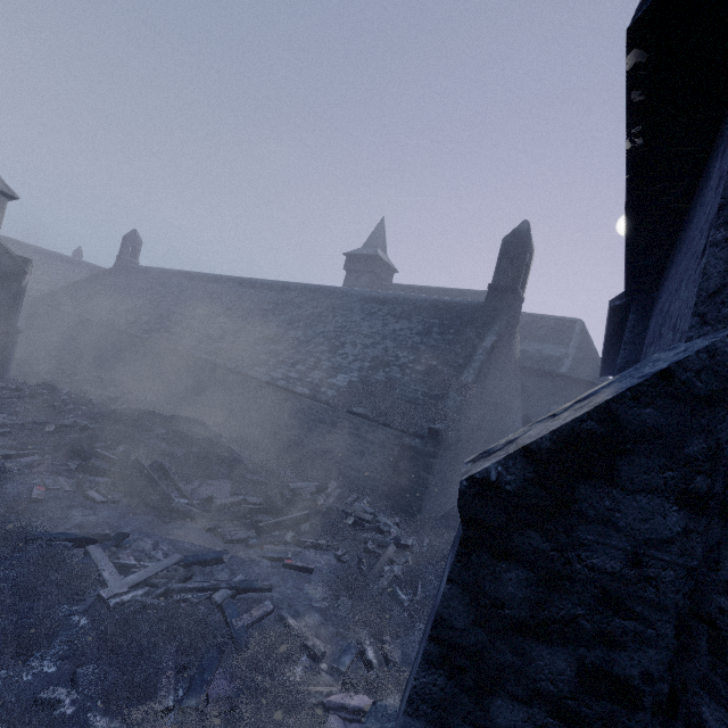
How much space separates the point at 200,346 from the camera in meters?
20.3

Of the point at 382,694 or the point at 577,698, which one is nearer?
the point at 577,698

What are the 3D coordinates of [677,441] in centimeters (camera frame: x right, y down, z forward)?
(156, 39, 181)

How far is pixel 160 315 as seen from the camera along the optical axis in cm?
2570

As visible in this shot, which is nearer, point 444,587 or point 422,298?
point 444,587

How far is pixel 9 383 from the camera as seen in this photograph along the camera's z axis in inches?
574

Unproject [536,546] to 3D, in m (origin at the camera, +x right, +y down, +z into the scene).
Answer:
(0.92, 0.97, 1.94)

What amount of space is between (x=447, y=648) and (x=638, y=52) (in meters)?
4.09

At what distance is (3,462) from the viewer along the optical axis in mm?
8469

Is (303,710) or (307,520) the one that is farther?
(307,520)

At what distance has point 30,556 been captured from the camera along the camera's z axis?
5750mm

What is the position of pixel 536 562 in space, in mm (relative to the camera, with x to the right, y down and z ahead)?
(915, 1053, 1932)

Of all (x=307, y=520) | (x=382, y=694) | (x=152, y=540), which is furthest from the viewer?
(x=307, y=520)

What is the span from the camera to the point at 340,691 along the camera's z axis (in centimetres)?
473

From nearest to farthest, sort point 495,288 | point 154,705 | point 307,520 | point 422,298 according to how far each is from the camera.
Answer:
point 154,705 → point 307,520 → point 495,288 → point 422,298

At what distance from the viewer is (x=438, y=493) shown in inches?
487

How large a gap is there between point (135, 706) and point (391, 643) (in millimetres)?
3728

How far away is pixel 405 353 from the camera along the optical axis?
15.8 m

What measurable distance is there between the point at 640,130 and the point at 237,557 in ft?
29.7

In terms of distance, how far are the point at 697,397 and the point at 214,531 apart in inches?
353

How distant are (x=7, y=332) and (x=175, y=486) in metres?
12.0

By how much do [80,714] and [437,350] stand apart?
13.8 m

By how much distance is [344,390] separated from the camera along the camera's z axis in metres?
13.9
